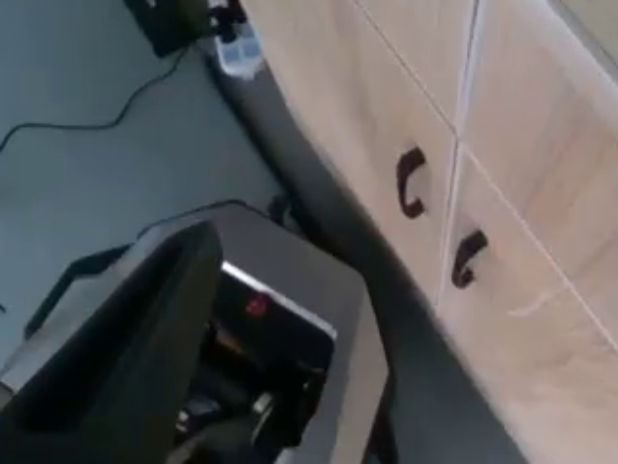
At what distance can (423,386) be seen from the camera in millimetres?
1012

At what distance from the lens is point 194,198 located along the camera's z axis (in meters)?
1.132

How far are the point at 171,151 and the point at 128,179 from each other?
86 mm

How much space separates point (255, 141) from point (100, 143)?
26.6 cm

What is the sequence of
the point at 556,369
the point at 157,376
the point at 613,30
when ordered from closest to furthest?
the point at 157,376
the point at 613,30
the point at 556,369

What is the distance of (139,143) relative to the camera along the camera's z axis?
1164 millimetres

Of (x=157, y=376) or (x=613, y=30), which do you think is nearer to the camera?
(x=157, y=376)

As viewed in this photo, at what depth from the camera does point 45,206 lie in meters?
1.175

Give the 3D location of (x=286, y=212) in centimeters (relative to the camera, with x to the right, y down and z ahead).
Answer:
(-3.3, -3.1, 110.5)

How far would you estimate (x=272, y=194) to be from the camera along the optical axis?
3.627ft

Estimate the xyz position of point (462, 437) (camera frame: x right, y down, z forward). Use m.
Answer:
(0.247, 0.333, 0.990)

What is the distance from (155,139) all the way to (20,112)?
0.807 ft

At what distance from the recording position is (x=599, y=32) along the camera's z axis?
16.5cm

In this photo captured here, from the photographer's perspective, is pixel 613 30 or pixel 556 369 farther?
pixel 556 369

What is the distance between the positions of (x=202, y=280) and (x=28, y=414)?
0.133ft

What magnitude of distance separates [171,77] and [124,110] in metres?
0.098

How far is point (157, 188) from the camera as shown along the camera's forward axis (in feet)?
3.751

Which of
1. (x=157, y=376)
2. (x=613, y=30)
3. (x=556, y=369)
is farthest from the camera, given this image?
(x=556, y=369)

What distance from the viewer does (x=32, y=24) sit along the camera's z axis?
1.246 meters

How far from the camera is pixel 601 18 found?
0.166 metres

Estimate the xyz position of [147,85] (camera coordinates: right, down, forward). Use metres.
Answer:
(-0.270, -0.251, 1.181)
